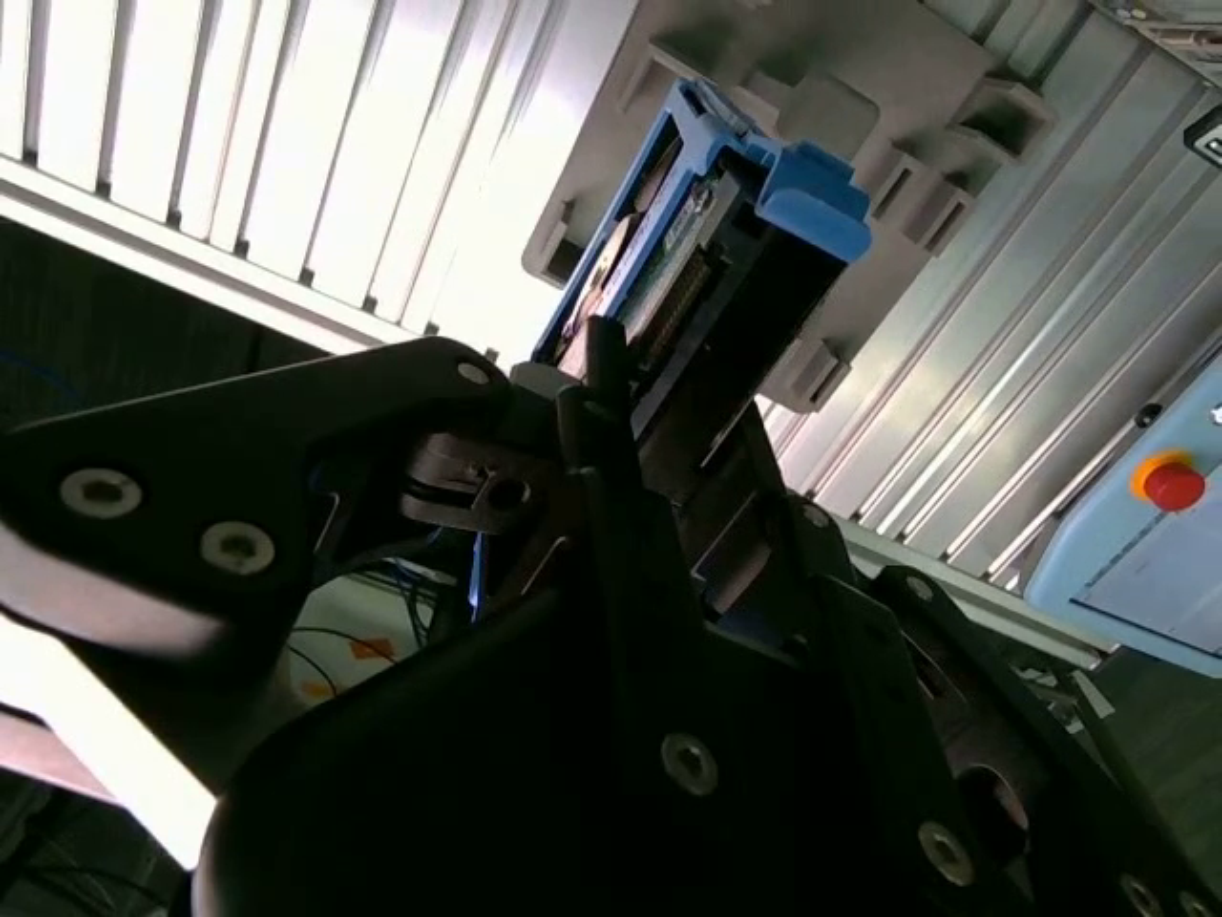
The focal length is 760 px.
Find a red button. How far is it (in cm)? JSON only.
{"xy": [1169, 480], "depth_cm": 44.5}
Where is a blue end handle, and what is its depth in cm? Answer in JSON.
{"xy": [802, 201], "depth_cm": 11.8}
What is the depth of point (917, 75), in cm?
38.4
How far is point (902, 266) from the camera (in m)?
0.435
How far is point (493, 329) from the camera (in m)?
0.469
